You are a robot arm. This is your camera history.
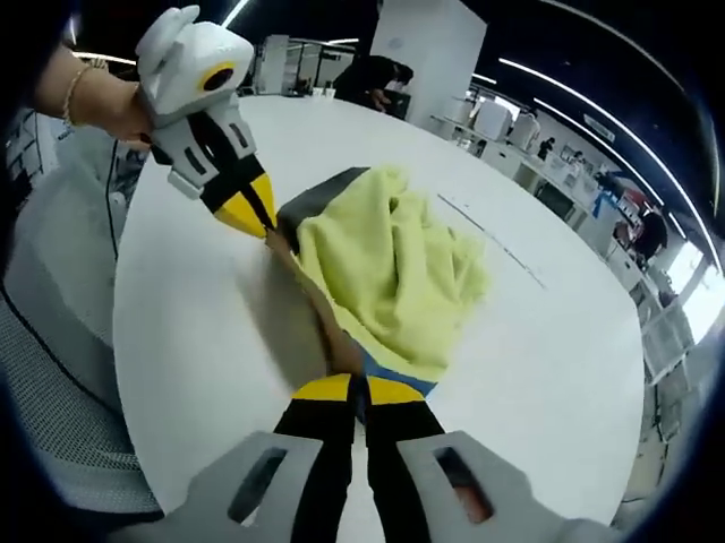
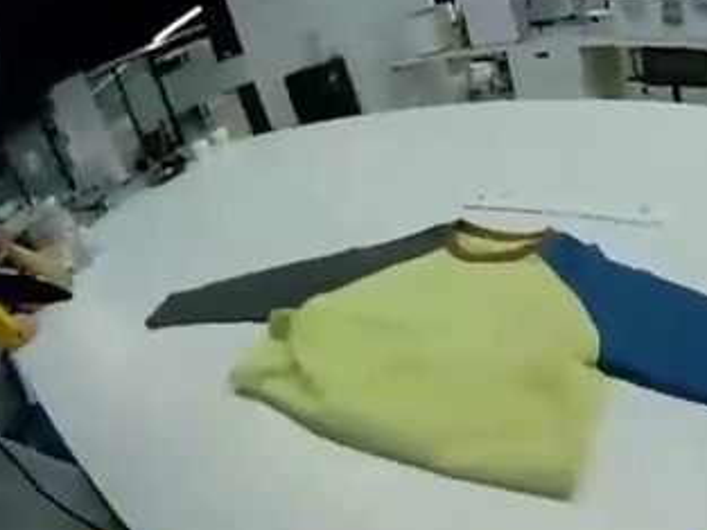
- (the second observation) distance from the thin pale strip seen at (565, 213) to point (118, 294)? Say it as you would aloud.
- eighty-one centimetres
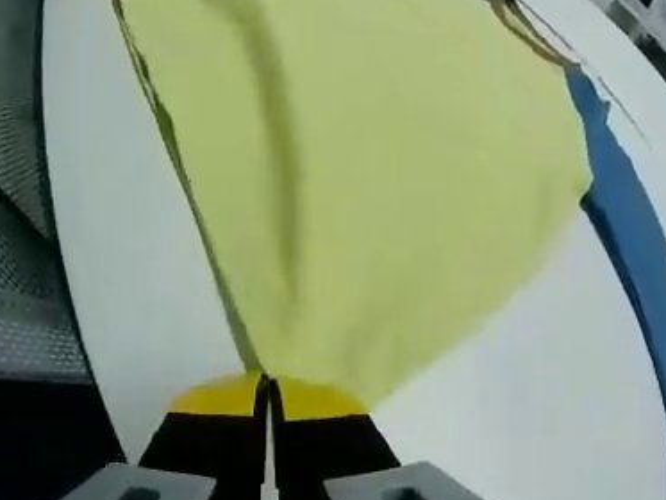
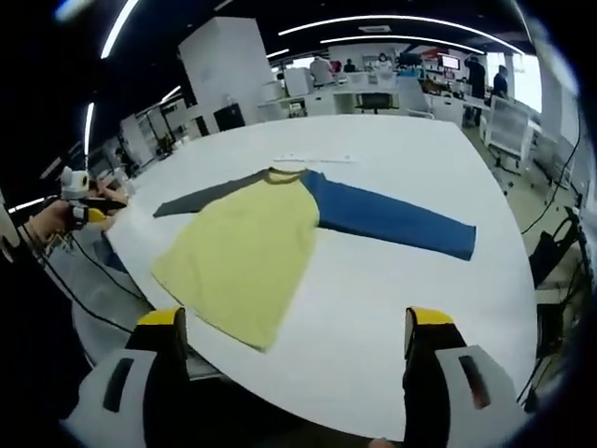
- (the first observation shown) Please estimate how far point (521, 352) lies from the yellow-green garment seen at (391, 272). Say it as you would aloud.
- nineteen centimetres
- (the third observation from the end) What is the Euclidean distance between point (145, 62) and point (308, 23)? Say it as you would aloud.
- three hundred five centimetres
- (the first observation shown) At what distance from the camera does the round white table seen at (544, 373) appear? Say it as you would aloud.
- twenty-one centimetres
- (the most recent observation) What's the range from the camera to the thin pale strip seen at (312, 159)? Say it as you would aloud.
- sixty centimetres
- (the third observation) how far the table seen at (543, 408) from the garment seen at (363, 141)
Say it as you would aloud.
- seventeen centimetres
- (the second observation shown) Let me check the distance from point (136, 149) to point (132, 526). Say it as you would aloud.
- six hundred four centimetres
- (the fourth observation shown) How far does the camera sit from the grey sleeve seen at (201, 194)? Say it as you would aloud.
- sixty-two centimetres
